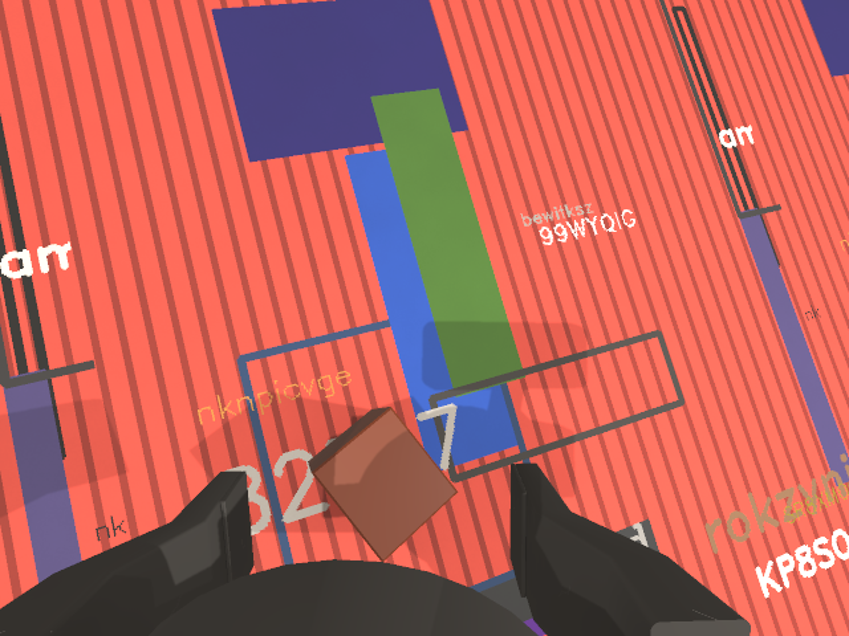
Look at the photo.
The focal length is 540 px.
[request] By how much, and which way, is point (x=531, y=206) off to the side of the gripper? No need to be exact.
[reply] 3 inches right to line up with point (x=531, y=206).
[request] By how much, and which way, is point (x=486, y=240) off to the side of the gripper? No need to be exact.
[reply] 2 inches right to line up with point (x=486, y=240).
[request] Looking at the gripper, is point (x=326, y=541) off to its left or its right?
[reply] I'd say left.
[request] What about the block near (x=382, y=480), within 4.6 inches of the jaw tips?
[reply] Yes.
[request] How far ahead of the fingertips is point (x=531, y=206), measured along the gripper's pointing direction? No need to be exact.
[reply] Something like 7 inches.
